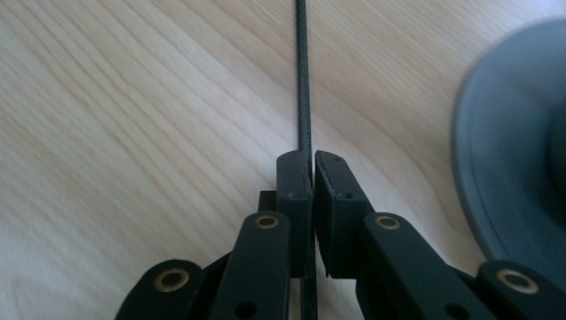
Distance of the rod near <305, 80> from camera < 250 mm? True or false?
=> True.
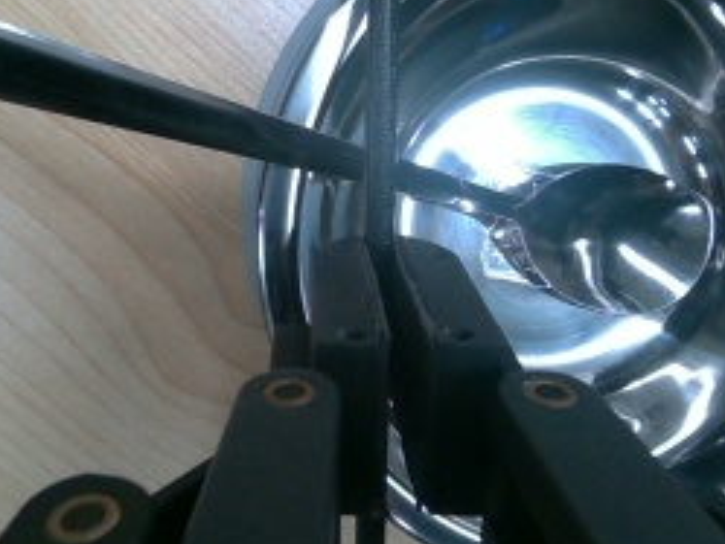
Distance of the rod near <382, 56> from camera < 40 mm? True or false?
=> False.
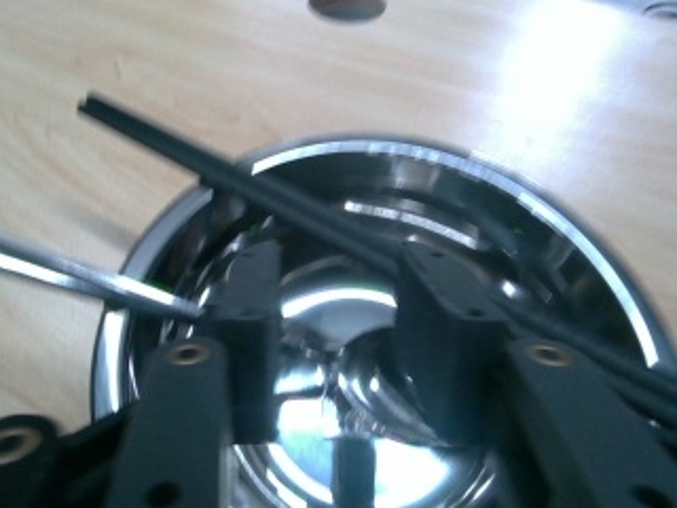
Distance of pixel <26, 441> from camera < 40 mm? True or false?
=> False.
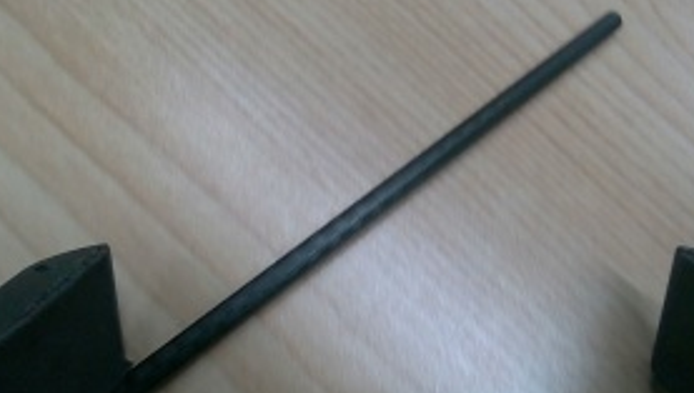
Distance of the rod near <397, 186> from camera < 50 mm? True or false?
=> False.
